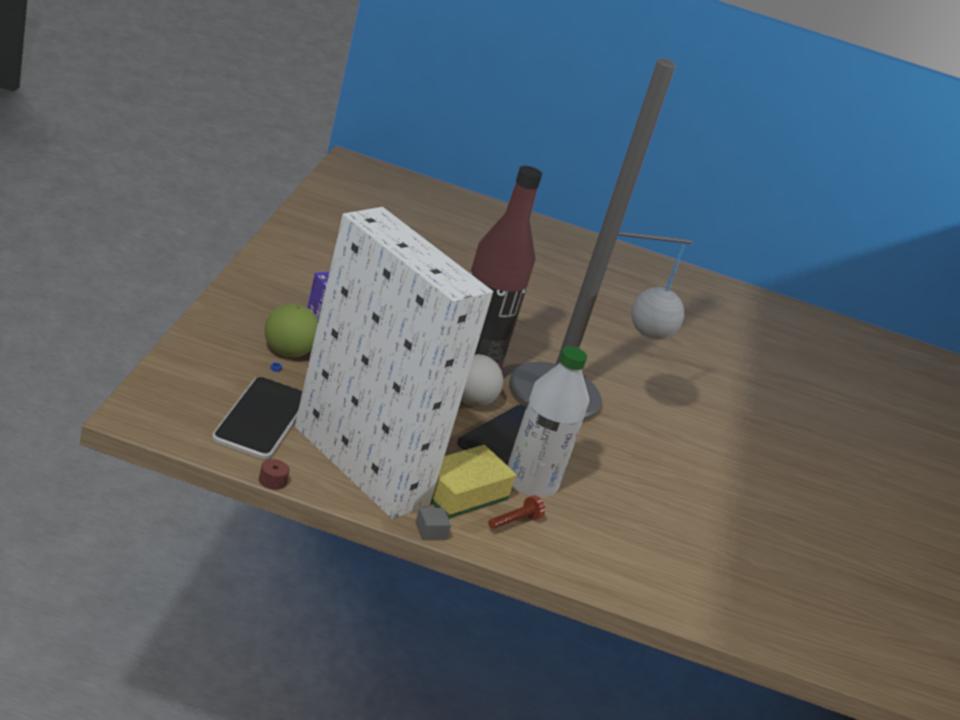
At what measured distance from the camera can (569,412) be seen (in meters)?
1.651

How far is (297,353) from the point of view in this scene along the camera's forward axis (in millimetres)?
1810

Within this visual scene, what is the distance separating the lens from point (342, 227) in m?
1.565

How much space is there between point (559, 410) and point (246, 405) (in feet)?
1.231

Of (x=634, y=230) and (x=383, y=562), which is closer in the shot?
(x=634, y=230)

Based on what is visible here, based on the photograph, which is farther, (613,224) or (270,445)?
(613,224)

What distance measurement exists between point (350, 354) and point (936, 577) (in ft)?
2.585

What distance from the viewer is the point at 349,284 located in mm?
1577

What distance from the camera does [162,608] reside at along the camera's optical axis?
7.727ft

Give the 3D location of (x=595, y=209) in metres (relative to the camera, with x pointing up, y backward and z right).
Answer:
(0.249, -2.362, 0.191)

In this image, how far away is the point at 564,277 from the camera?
2.214 m

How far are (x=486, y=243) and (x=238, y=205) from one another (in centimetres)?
192.0

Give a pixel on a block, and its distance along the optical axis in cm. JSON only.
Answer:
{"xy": [433, 524], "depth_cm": 158.3}

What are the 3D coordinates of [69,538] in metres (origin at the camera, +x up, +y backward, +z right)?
(-0.305, -2.439, -0.700)

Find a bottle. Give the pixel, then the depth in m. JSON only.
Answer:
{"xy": [550, 426], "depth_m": 1.661}

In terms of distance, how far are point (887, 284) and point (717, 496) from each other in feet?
2.237

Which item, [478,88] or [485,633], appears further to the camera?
[485,633]

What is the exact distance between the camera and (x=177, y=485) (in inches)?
103.44

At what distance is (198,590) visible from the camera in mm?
2412
